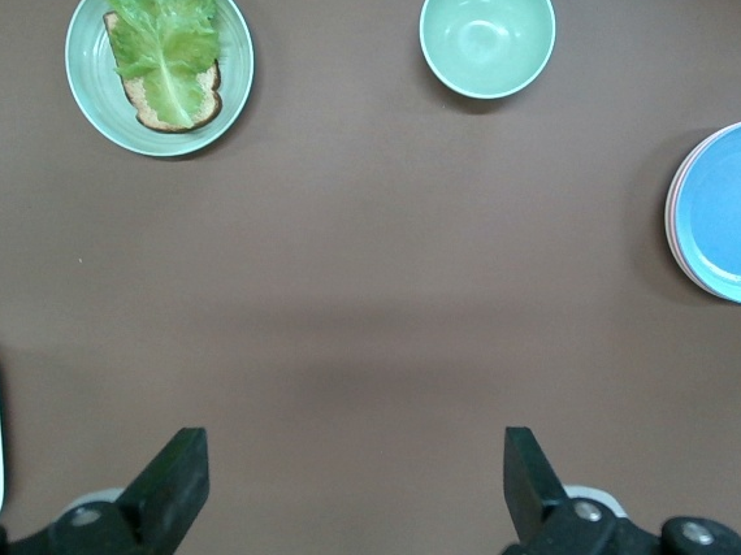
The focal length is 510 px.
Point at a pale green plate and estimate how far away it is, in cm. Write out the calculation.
Pixel: (486, 18)
Edges: (420, 28), (554, 28)
Span in the image = 554 - 420 = 134 px
Physical span ≈ 13.2 cm
Depth = focal length × physical span / span in the image = 510 × 13.2 / 134 = 50.2 cm
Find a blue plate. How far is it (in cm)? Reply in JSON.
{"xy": [739, 203], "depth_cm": 54.9}
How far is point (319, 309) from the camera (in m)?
0.57
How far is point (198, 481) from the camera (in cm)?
14.3
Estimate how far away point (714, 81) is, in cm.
54.4
